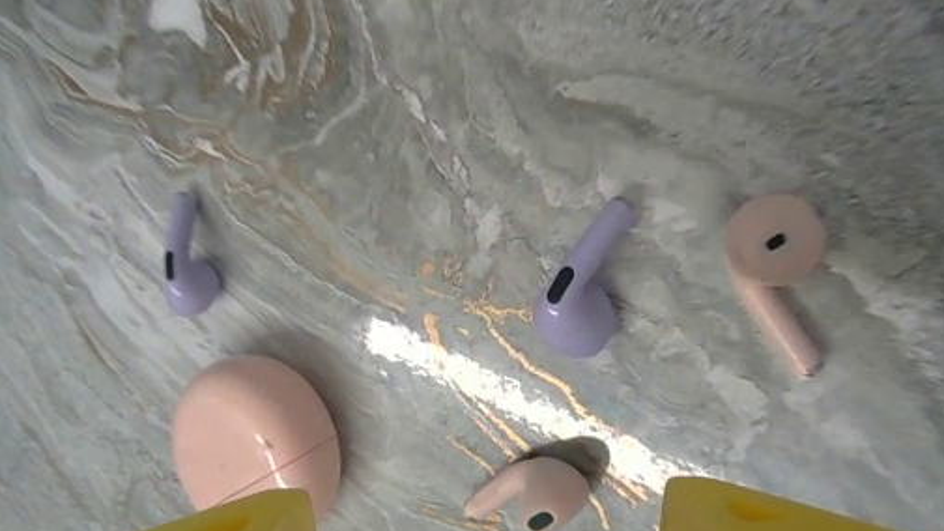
> After the wrist spins the camera half a turn around its viewing axis, where would the lavender earbud at (191, 281) be relative to the pale pink earbud at (548, 487): right or left?
right
> Sweeping the gripper from the image's left edge toward its right edge, which object does it meet first, the pale pink earbud at (548, 487) or the lavender earbud at (191, 281)?
the lavender earbud
